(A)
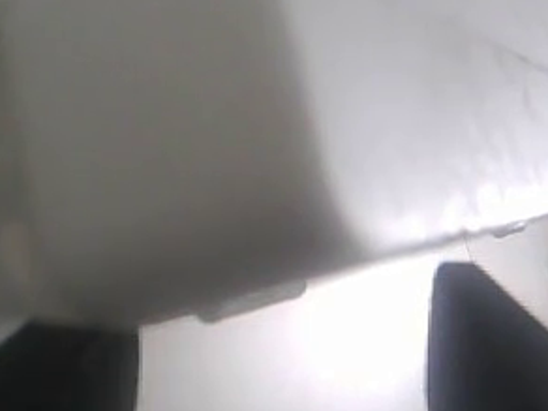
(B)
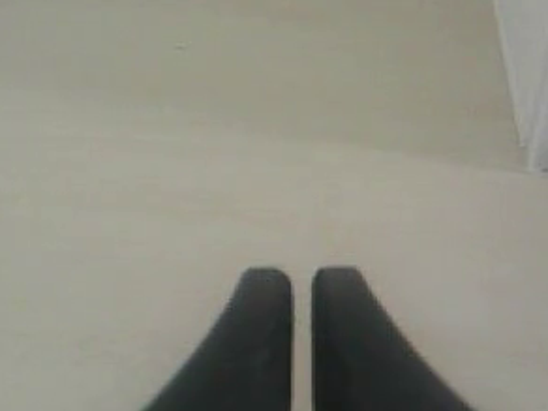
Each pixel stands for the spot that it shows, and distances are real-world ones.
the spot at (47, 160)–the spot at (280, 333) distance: 37 centimetres
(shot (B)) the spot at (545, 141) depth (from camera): 46 centimetres
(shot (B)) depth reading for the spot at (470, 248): 41 centimetres
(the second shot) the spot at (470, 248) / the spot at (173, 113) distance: 17 centimetres
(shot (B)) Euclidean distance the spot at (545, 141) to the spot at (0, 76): 29 centimetres
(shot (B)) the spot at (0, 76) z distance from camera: 51 centimetres
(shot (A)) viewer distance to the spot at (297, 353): 54 centimetres
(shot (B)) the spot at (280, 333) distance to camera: 10 centimetres
